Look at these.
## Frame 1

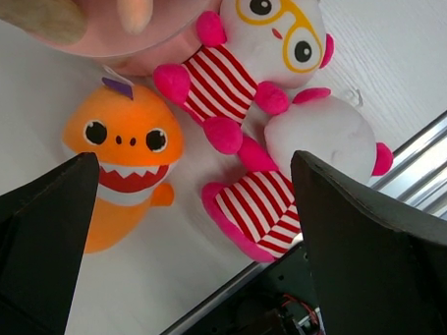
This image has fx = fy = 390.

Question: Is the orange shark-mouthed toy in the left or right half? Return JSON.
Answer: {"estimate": "left"}

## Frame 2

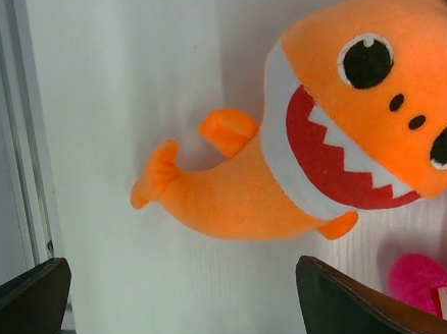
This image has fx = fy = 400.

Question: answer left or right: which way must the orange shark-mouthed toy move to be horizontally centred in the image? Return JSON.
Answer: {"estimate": "left"}

